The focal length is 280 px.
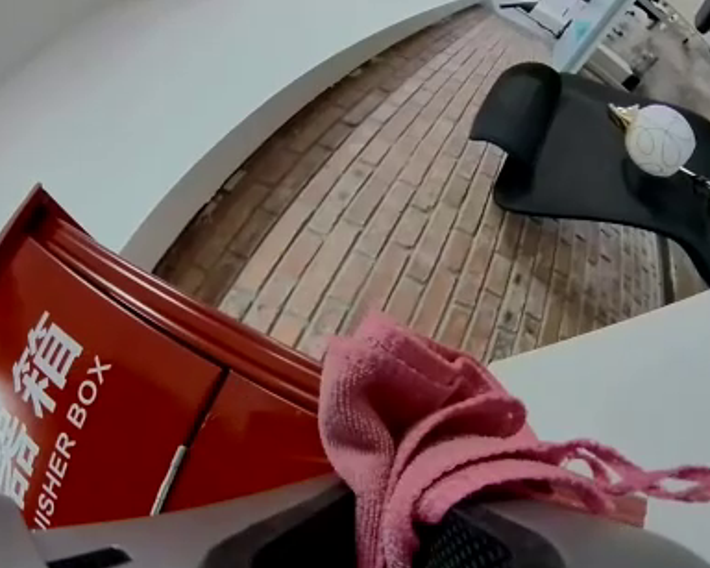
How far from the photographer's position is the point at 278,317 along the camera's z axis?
0.519 meters

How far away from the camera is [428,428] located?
0.281 feet

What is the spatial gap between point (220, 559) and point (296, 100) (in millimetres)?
808

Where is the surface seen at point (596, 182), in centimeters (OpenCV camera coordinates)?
(49.4, -23.7, 45.6)

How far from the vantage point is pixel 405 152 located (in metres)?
0.730

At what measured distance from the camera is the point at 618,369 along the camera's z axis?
0.692ft

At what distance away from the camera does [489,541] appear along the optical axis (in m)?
0.048

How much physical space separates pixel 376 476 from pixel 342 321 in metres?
0.448

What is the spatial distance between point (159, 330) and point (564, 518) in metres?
0.173

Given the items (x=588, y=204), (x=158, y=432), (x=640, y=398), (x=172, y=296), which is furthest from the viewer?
(x=588, y=204)

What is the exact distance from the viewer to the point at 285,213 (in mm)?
611

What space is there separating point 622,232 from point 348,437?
1.187 metres

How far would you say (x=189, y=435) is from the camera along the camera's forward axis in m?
0.104

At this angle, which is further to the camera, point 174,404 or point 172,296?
point 172,296

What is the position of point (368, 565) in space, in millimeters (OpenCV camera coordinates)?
(2, 96, 67)

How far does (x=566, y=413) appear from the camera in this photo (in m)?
0.253

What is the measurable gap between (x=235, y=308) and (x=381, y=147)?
0.545 m

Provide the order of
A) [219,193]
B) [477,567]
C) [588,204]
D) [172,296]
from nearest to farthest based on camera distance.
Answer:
[477,567]
[172,296]
[588,204]
[219,193]

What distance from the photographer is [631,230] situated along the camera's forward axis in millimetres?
763

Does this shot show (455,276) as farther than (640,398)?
Yes

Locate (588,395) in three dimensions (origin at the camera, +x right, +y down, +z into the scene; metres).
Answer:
(0.266, 0.119, 0.235)

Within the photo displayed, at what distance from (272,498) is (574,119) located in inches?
34.39

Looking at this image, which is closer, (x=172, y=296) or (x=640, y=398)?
(x=172, y=296)
